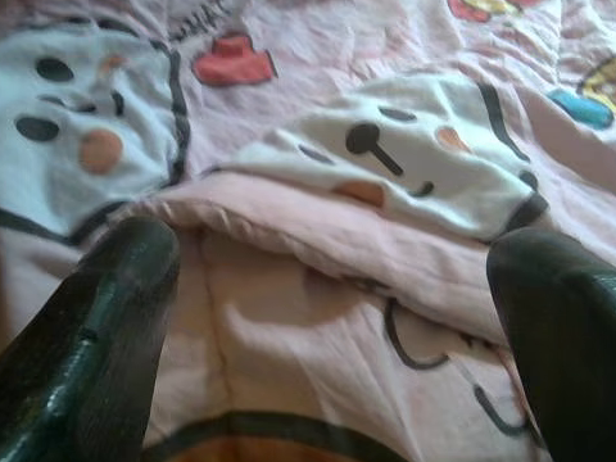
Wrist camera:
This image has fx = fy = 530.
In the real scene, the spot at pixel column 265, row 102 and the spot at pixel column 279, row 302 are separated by 186 mm, point to point.
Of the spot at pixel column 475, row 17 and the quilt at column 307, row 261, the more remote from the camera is the spot at pixel column 475, row 17.
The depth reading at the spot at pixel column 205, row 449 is 224 mm.
